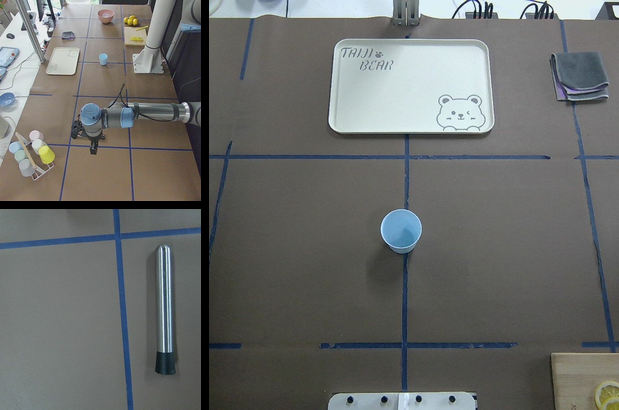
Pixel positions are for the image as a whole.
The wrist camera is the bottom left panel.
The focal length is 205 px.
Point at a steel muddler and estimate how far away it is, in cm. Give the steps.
Position in the image: (165, 313)
Opposite edges: (165, 245), (165, 374)
Span in pixels = 374 - 245 = 129 px
Real span ~ 20.9 cm
Distance from the camera = focal length * real span / span in pixels = 205 * 20.9 / 129 = 33.2 cm
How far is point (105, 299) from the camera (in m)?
0.350
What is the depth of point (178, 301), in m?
0.350
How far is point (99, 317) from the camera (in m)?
0.352
